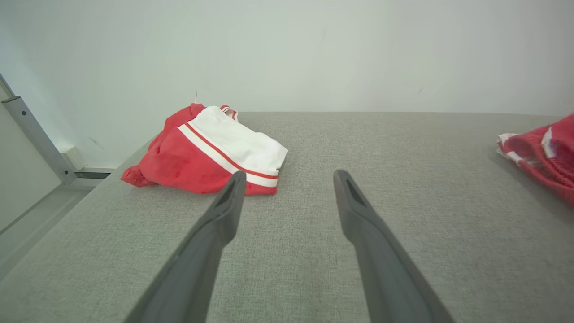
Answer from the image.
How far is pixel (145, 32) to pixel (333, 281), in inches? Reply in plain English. As the crow flies, pixel (145, 32) to pixel (333, 281) is 27.9 inches.
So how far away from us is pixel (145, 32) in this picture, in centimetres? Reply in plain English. The camera sees pixel (145, 32) at a depth of 54.3 centimetres.
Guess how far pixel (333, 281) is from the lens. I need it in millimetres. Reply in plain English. Measured from the camera, pixel (333, 281) is 173 millimetres away.
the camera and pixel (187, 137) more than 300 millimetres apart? No.
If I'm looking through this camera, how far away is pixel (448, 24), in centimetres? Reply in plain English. The distance between the lens and pixel (448, 24) is 48.3 centimetres.
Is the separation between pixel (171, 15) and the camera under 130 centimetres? Yes.
